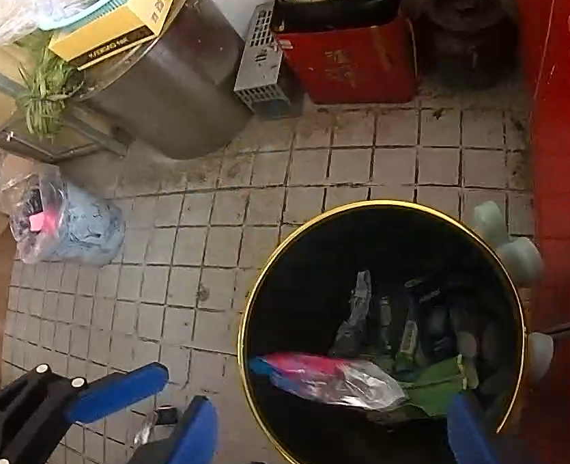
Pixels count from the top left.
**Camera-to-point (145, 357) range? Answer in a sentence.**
From the viewpoint of this photo, point (145, 357) is 102.6 centimetres away.

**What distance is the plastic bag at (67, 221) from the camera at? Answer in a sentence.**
The estimated depth of the plastic bag at (67, 221) from the camera is 96.3 centimetres.

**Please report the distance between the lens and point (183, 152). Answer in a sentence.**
Seen from the camera, point (183, 152) lies at a depth of 109.5 centimetres.

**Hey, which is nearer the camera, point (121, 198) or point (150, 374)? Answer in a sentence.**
Of point (121, 198) and point (150, 374), the shallower in depth is point (150, 374).

